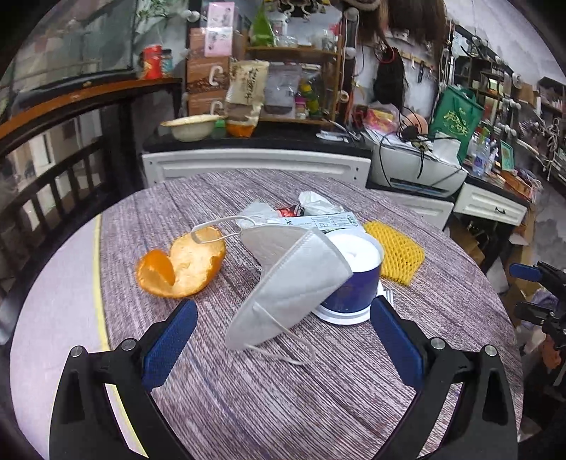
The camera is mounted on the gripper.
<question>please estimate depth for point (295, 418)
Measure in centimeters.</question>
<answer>~13.0 centimeters</answer>
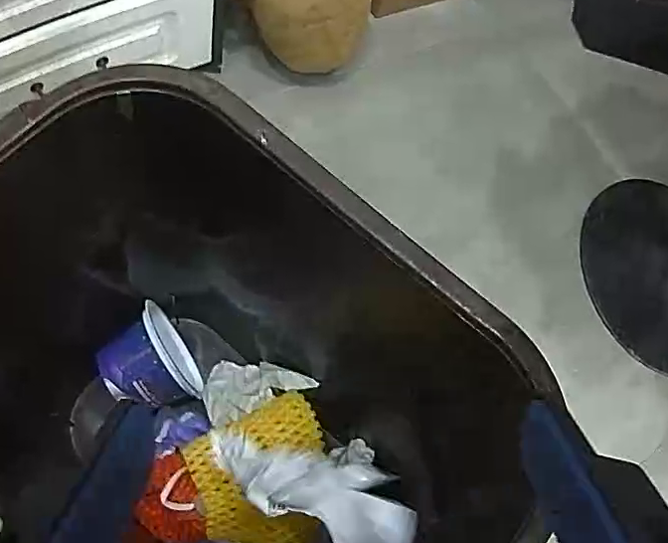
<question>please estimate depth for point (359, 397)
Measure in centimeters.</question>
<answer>~40.5 centimeters</answer>
